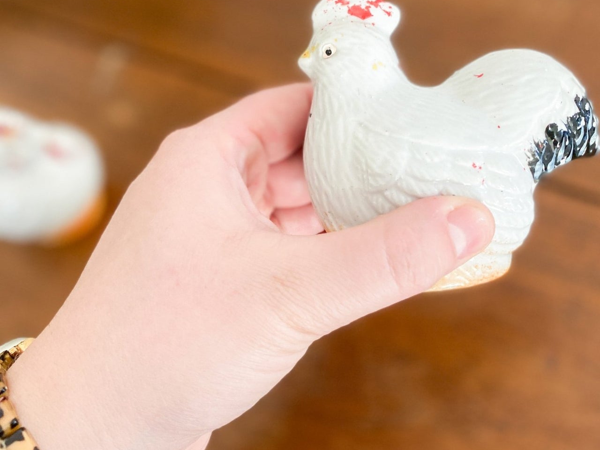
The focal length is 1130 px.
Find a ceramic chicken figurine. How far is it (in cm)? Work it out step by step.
Pixel: (434, 129)
Edges: (315, 93), (591, 153)
Apparent span = √((591 − 315)² + (153 − 93)²) = 282 px
Real span ≈ 8.6 cm
Distance = focal length × real span ÷ apparent span = 1130 × 8.6 ÷ 282 = 34.5 cm
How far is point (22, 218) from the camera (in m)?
0.464
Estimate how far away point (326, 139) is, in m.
0.342
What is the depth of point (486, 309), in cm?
43.2
